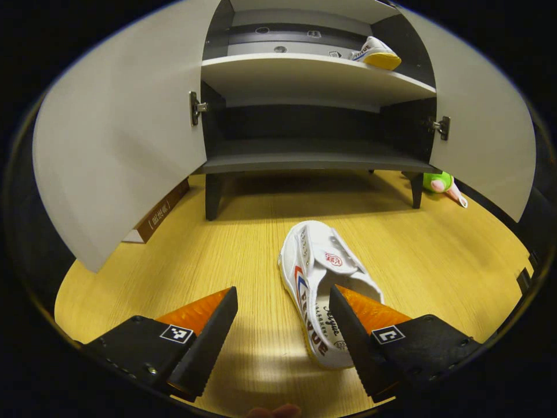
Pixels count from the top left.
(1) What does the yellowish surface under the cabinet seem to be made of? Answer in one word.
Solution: Wood
(2) As seen in the photo, which lies farther from the camera: the shoe cabinet at (303,162) or the point at (339,306)? Reply in plain English.
Solution: Of the pair the shoe cabinet at (303,162) and the point at (339,306), the one farther out is the shoe cabinet at (303,162).
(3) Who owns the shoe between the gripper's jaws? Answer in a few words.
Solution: Can't tell from the photo.
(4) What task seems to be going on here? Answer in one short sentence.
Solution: The gripper seems to be picking up a white shoe to put it in the cabinet.
(5) Please compare the book at (158,213) and the point at (445,240) and say which is nearer to the camera. Reply in plain English.
Solution: Of the book at (158,213) and the point at (445,240), the camera is closer to the point at (445,240).
